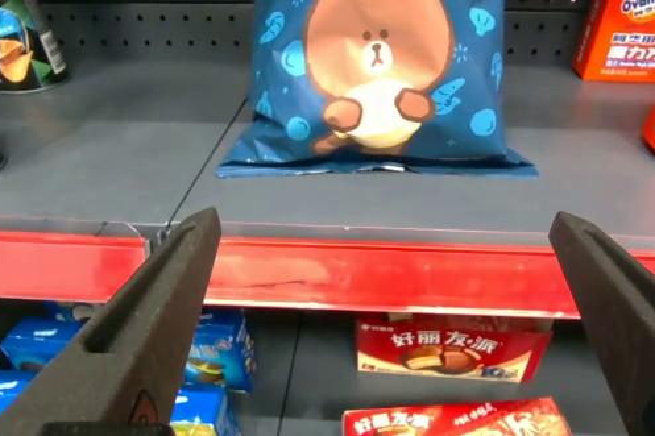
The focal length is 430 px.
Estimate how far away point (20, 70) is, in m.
0.39
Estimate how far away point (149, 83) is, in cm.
42.7
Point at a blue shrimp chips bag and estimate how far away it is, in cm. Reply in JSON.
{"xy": [378, 71], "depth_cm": 25.6}
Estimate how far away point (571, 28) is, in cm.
44.9
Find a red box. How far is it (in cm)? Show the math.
Position in the image: (493, 434)
Edge pixels: (344, 432), (569, 432)
Apparent size = 569 - 344 = 225 px
True size ~ 25.0 cm
Depth = focal length * true size / apparent size = 430 * 25.0 / 225 = 47.8 cm
